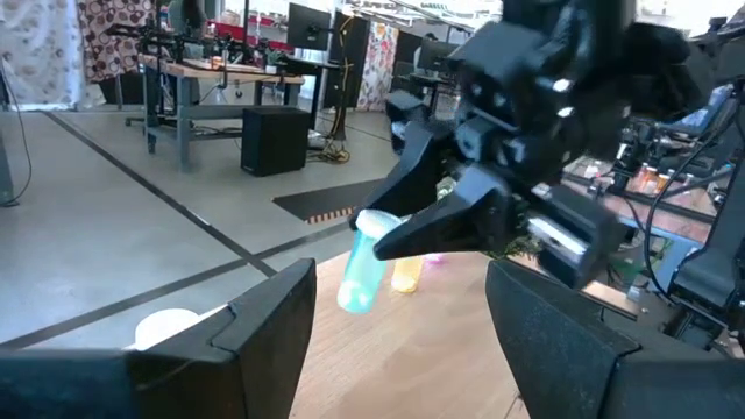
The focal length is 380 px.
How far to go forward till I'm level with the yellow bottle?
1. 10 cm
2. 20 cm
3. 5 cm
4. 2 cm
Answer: 2. 20 cm
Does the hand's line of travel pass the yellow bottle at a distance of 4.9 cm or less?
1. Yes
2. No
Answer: 2. No
